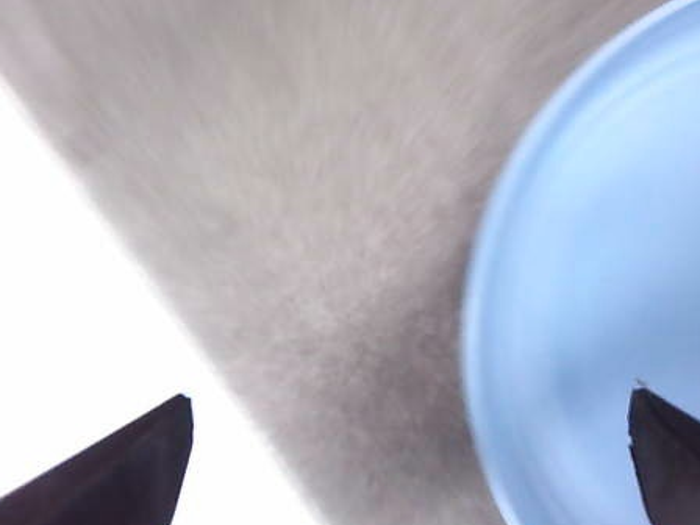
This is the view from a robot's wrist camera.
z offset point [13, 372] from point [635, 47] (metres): 0.039
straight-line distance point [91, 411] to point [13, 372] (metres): 0.023
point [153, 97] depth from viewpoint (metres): 0.190
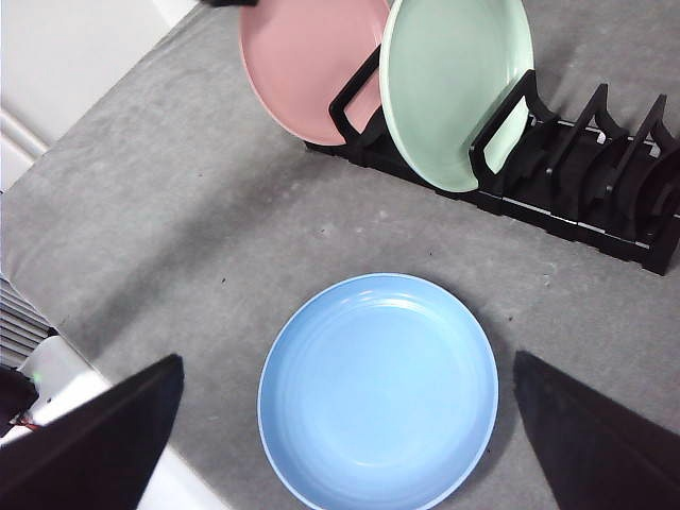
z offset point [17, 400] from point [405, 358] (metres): 0.096
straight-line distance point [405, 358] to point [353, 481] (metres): 0.104
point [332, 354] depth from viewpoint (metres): 0.427
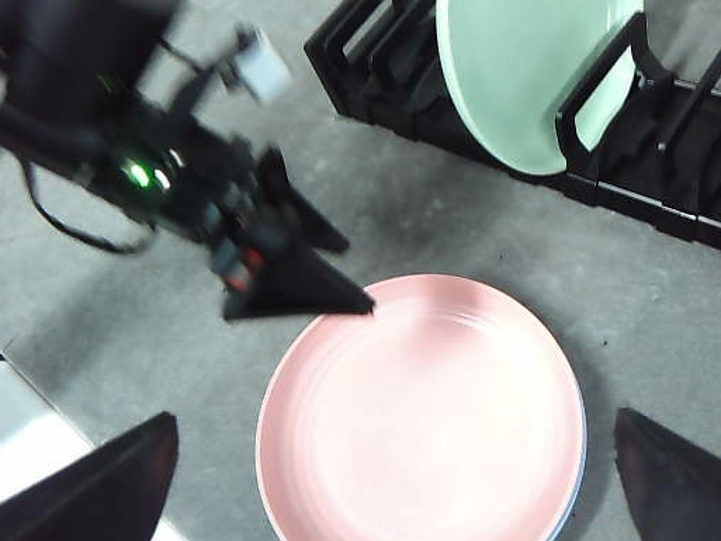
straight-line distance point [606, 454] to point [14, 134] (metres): 0.347
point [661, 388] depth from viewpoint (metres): 0.368
